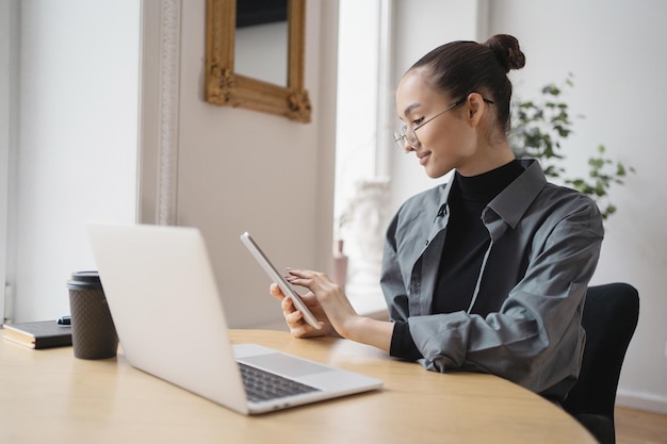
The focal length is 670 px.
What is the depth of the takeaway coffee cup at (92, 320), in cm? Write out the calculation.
Edge pixels: (89, 270), (96, 359)
Physical size ≈ 15.2 cm
Size in pixels = sqrt((96 - 89)^2 + (359 - 270)^2) = 89 px
Distance = focal length * physical size / size in pixels = 670 * 15.2 / 89 = 114.4 cm
